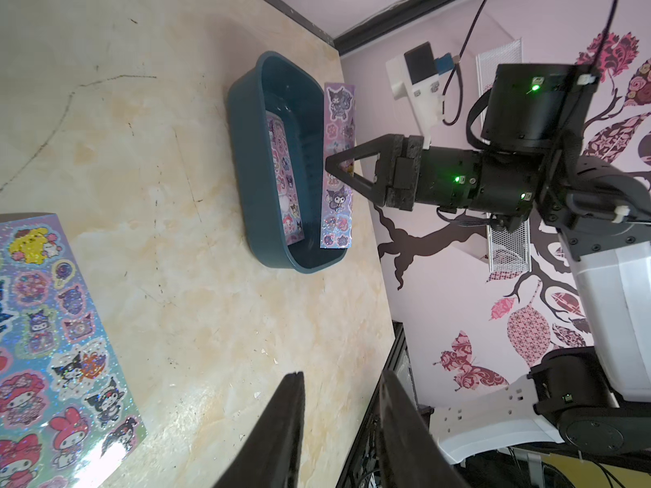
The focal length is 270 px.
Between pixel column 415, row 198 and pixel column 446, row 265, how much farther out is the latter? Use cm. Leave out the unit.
46.9

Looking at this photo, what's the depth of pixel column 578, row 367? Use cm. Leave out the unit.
31.9

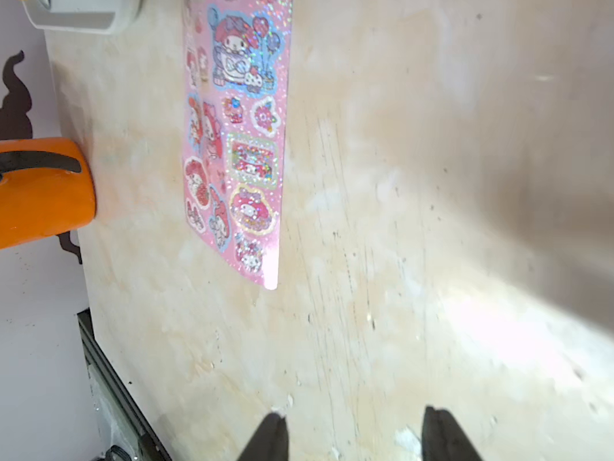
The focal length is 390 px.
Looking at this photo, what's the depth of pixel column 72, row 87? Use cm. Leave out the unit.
37.2

